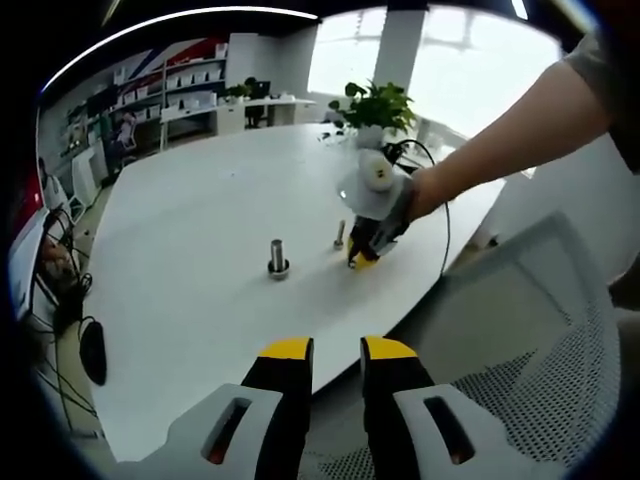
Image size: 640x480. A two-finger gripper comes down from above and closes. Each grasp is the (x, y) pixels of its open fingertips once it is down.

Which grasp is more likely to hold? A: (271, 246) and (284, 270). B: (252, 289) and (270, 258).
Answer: A

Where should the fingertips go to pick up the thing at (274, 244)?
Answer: [[264, 258], [289, 257]]

